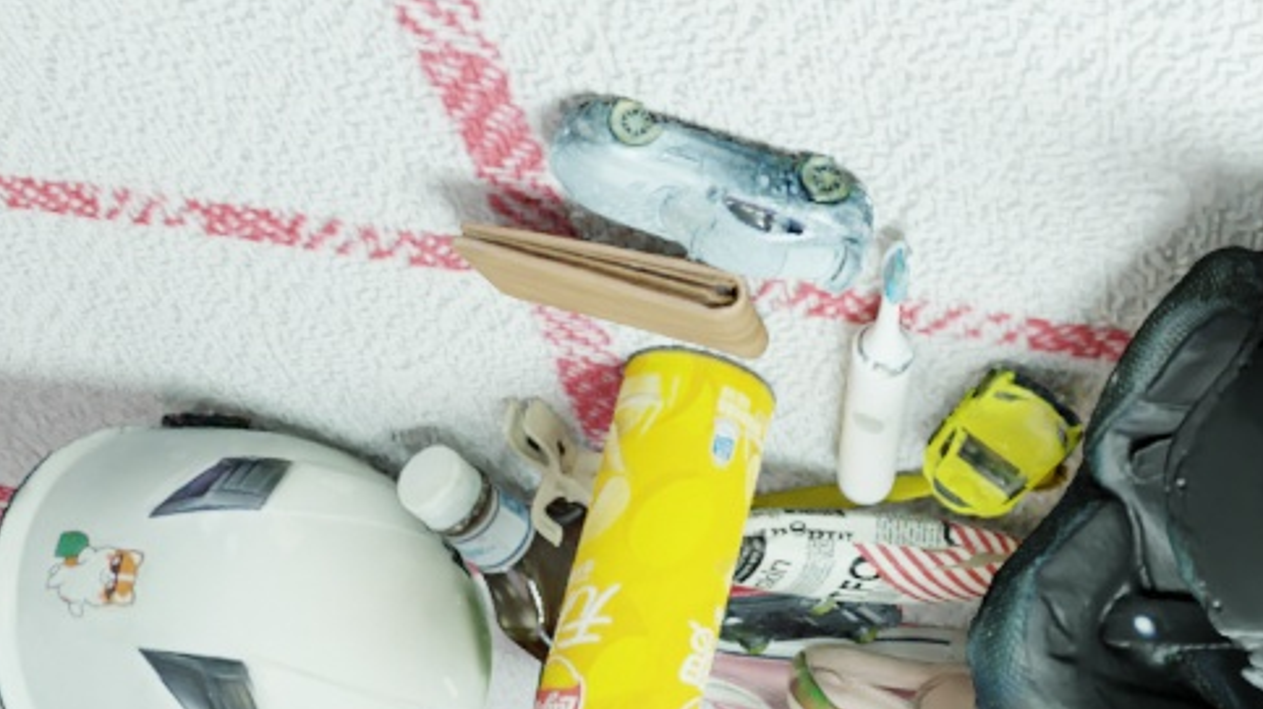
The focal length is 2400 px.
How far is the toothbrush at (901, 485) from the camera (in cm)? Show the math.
Edge pixels: (755, 498), (1070, 473)
Real size parallel to the image plane ≈ 14.6 cm
Apparent size = √((1070 - 755)² + (498 - 473)²) = 316 px
Depth = focal length × real size / apparent size = 2400 × 14.6 / 316 = 110.9 cm
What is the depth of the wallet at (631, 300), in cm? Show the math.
Edge pixels: (457, 244), (766, 326)
Real size parallel to the image plane ≈ 12.6 cm
Apparent size = √((766 - 457)² + (326 - 244)²) = 320 px
Depth = focal length × real size / apparent size = 2400 × 12.6 / 320 = 94.5 cm
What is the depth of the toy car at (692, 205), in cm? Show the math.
Edge pixels: (548, 148), (874, 246)
Real size parallel to the image plane ≈ 12.3 cm
Apparent size = √((874 - 548)² + (246 - 148)²) = 340 px
Depth = focal length × real size / apparent size = 2400 × 12.3 / 340 = 86.8 cm
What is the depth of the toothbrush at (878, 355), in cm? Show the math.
Edge pixels: (897, 238), (860, 506)
Real size parallel to the image plane ≈ 11.1 cm
Apparent size = √((897 - 860)² + (506 - 238)²) = 271 px
Depth = focal length × real size / apparent size = 2400 × 11.1 / 271 = 98.3 cm
